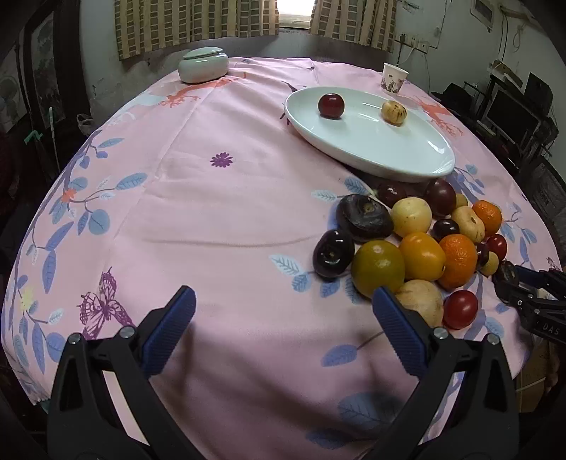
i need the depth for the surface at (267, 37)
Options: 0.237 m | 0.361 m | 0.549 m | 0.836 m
0.836 m
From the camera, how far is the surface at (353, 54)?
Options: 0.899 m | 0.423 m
0.899 m
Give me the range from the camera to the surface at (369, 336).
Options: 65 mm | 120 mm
120 mm
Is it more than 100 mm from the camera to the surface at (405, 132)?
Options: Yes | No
Yes
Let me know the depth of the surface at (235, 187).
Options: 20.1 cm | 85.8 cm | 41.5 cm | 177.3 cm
20.1 cm
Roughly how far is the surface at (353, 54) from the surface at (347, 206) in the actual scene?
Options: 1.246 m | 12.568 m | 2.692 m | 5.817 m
1.246 m
